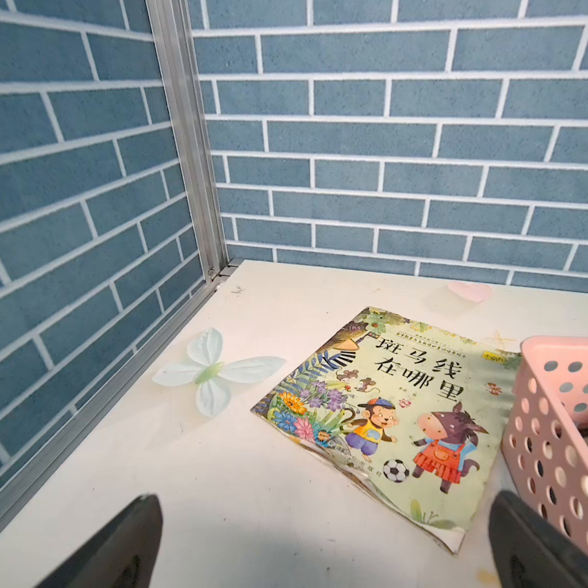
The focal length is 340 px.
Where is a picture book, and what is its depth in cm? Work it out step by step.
Location: (396, 401)
Edge pixels: (326, 341), (495, 460)
Apparent span = sqrt((495 - 326)^2 + (460 - 341)^2) = 207 px
Actual span ≈ 16.7 cm
Depth = focal length * actual span / apparent span = 340 * 16.7 / 207 = 27.4 cm
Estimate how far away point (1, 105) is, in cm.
25.9
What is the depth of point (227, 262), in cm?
55.2
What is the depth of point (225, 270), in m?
0.519
